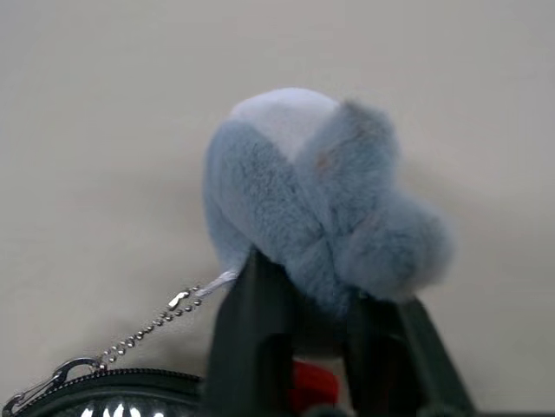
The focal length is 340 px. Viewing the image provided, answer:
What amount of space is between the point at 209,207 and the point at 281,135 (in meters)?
0.032

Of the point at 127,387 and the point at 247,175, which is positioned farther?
the point at 127,387

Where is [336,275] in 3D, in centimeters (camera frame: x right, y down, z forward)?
(1.2, 1.3, 6.4)

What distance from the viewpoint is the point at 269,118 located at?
0.089 meters

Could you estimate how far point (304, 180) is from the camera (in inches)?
2.72

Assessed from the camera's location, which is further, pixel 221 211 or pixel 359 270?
pixel 221 211

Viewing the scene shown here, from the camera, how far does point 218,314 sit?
0.064 metres

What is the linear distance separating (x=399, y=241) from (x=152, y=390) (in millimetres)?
103

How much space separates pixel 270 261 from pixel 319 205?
0.59 inches

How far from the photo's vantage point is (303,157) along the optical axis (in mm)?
71

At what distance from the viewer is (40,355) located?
0.499 feet

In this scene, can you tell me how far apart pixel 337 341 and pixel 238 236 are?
0.034m

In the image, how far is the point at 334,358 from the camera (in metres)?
0.074

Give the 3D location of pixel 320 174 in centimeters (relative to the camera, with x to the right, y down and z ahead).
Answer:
(0.9, -0.7, 6.7)

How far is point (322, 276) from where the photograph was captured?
0.064m

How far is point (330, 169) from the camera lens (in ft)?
0.214
